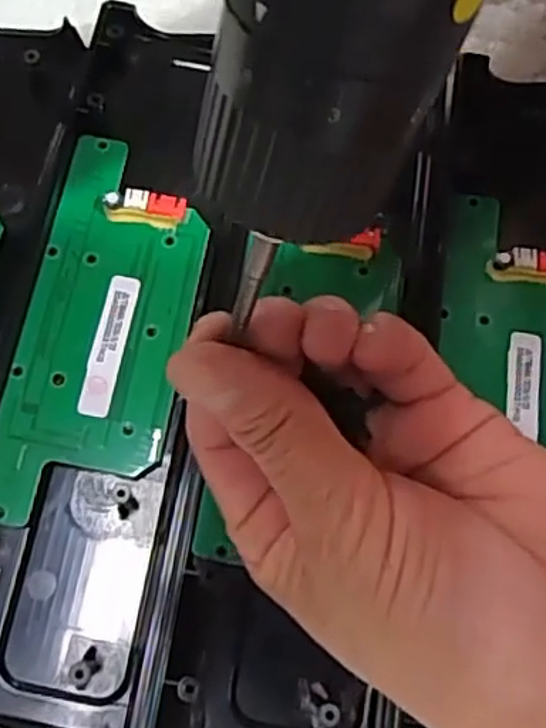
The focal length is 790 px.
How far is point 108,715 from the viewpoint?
23.7 cm

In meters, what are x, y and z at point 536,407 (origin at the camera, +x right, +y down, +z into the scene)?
(0.086, 0.013, 0.269)

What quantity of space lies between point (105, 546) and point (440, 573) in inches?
5.08

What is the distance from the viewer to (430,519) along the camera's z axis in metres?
0.166

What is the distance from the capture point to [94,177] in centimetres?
27.8

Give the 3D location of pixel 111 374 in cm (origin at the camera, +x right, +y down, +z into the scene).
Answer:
(-5.4, 0.2, 25.9)

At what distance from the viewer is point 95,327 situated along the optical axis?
26.3cm

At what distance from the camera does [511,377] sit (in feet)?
0.896

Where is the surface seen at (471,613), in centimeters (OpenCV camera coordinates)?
(3.7, 4.7, 15.8)

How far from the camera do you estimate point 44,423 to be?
253 mm

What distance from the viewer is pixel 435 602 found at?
0.521ft

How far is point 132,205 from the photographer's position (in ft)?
0.887

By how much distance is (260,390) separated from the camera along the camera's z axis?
0.530ft
